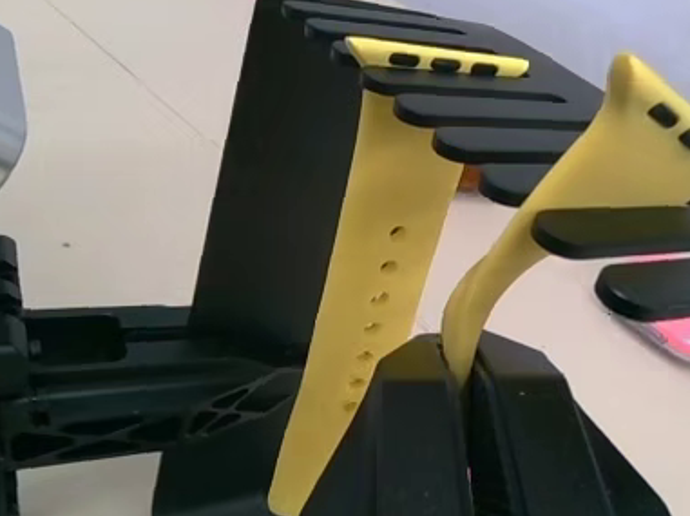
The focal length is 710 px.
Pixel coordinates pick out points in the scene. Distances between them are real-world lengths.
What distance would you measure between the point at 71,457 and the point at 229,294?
0.049m

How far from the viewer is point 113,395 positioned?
148mm

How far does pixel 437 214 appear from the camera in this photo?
0.425 ft

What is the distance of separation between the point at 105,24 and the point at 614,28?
54.4cm

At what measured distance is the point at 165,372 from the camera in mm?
158

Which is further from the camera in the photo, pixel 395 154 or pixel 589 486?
pixel 395 154

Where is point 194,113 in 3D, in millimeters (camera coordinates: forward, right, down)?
(462, -95, -91)

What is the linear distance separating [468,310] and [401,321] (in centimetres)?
6.2

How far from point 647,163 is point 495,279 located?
0.77 inches

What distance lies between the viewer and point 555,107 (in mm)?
113

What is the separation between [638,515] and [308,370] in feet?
0.294

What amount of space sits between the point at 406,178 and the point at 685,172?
5.6 centimetres

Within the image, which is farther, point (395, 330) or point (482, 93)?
point (395, 330)

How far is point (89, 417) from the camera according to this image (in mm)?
148

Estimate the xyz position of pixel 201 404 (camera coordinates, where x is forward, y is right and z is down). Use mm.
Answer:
(163, -32, 33)

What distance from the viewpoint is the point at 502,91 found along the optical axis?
116 millimetres

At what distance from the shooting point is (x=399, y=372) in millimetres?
79

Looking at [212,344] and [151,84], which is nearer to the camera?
[212,344]

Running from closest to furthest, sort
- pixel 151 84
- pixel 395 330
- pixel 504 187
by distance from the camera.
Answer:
1. pixel 504 187
2. pixel 395 330
3. pixel 151 84

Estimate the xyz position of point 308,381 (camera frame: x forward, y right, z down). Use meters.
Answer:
(0.148, -0.007, 0.025)

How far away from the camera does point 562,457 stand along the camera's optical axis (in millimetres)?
66

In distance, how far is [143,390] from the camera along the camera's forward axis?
153 mm

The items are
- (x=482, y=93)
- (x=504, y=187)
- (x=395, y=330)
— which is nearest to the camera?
(x=504, y=187)
